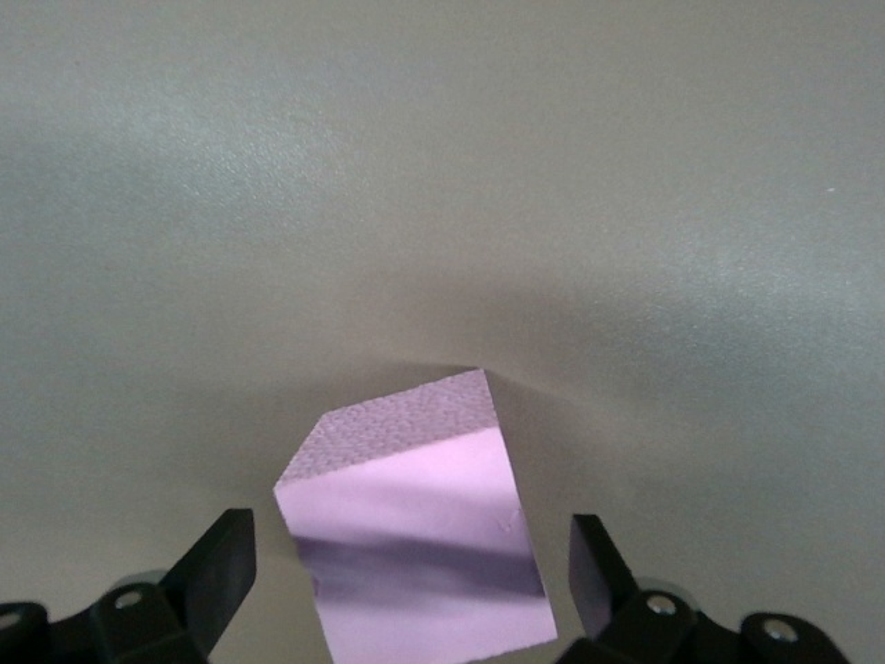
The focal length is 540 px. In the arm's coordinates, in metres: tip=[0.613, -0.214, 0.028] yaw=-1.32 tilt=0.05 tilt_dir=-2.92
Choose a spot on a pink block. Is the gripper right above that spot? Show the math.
Pink block: pixel (397, 498)
Where the gripper would land: (413, 540)
Gap right in the picture: about -0.002 m
Gap up in the picture: about 0.026 m
Picture right, in the arm's axes = (cos(yaw), sin(yaw)) = (cos(-1.32), sin(-1.32)) = (0.248, -0.969)
Picture up, in the arm's axes = (-sin(yaw), cos(yaw)) = (0.969, 0.248)
Move = gap right * picture right + gap up * picture up = -0.002 * (0.248, -0.969) + 0.026 * (0.969, 0.248) = (0.025, 0.008) m
New position = tip + move = (0.613, -0.214) + (0.025, 0.008) = (0.638, -0.206) m
Length of the move = sqrt(0.025^2 + 0.008^2) = 0.026 m
Lined up (within 0.02 m)? 0.026 >= 0.02, so no
